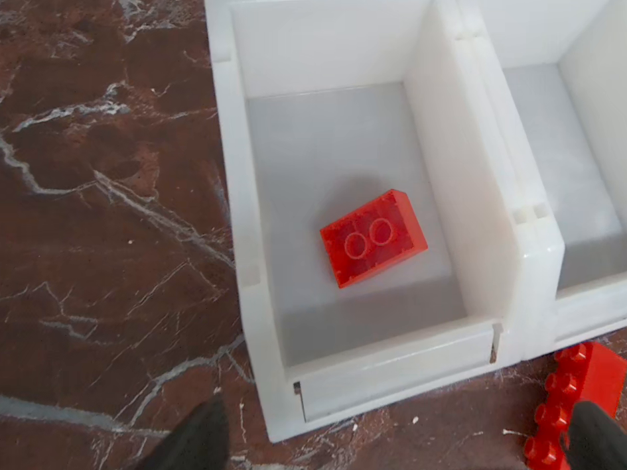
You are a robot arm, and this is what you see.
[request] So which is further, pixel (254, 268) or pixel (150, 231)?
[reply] pixel (150, 231)
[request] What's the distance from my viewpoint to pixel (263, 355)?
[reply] ~0.176 metres
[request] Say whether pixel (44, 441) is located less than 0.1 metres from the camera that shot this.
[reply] no
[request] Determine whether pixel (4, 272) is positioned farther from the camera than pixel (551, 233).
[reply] yes
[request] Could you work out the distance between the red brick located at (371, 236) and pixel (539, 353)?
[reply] ~0.099 metres
